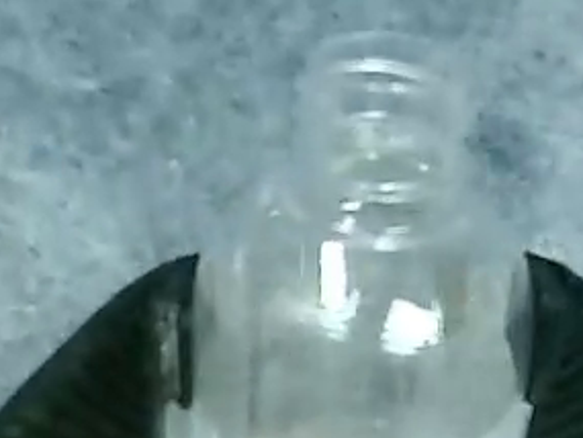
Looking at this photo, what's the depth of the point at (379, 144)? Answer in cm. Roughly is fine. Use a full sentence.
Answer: The depth of the point at (379, 144) is 11 cm.
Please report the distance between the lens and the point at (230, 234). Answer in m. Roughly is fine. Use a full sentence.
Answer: The distance from the camera to the point at (230, 234) is 0.13 m.
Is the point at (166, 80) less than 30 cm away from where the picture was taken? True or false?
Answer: True
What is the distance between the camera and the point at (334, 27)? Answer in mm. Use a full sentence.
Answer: The estimated depth of the point at (334, 27) from the camera is 112 mm.
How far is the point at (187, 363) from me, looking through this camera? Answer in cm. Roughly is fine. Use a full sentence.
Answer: The point at (187, 363) appears at a camera distance of 11 cm.
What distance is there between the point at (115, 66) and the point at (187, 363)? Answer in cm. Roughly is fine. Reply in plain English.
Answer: Straight-line distance, the point at (115, 66) to the point at (187, 363): 4 cm.
